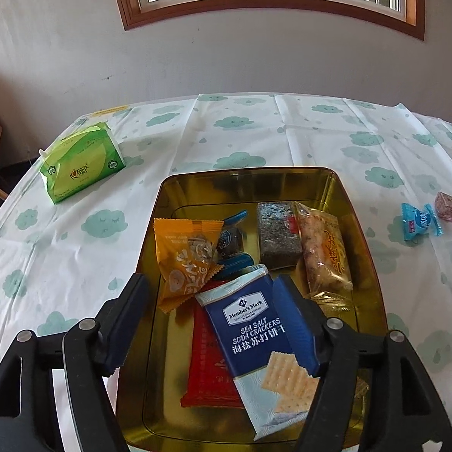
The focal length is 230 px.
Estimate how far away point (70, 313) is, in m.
0.199
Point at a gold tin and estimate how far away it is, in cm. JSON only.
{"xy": [160, 393], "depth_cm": 14.5}
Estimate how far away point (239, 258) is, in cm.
19.7
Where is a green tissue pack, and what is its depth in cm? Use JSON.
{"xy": [87, 155], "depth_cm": 30.3}
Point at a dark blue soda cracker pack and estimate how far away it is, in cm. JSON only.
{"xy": [246, 323], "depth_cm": 14.5}
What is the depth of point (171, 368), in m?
0.158
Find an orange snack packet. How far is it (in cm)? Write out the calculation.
Location: (185, 244)
Opposite edges: (186, 299), (188, 219)
Apparent span = sqrt((188 - 186)**2 + (299 - 219)**2) = 80 px
Actual span ~ 6.3 cm
Distance from the camera = focal length * actual span / apparent span = 230 * 6.3 / 80 = 18.1 cm
